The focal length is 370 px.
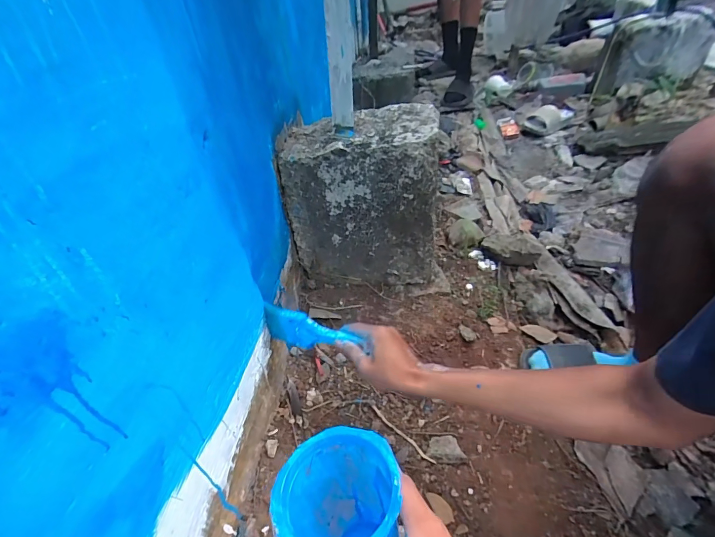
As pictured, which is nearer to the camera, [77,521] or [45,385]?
[45,385]

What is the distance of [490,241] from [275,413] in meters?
0.601

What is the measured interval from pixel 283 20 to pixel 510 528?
938mm

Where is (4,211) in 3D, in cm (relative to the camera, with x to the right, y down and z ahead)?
(-20.2, -3.2, 20.5)

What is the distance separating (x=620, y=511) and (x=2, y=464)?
0.737 metres

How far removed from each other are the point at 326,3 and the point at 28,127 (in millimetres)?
503

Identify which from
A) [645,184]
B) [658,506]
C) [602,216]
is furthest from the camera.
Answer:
[602,216]

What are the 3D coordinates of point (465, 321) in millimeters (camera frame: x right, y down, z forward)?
(214, 106, 735)

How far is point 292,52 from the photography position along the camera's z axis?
77.4 centimetres

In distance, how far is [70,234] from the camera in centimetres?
24.5

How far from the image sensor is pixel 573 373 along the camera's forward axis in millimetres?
403

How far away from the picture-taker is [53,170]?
0.235 m

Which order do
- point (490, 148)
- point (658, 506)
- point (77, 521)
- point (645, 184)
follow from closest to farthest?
1. point (77, 521)
2. point (645, 184)
3. point (658, 506)
4. point (490, 148)

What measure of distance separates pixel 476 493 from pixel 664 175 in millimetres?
480

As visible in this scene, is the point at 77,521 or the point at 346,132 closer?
the point at 77,521

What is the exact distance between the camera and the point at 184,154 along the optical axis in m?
0.380

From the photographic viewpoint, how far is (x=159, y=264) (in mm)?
338

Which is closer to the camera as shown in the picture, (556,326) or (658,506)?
(658,506)

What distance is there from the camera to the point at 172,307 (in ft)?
1.180

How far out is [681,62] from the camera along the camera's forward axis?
1.572 meters

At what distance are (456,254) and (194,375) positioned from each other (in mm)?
661

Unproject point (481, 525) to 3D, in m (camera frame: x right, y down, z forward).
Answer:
(0.175, 0.362, 0.515)

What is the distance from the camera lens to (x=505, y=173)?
1228 millimetres
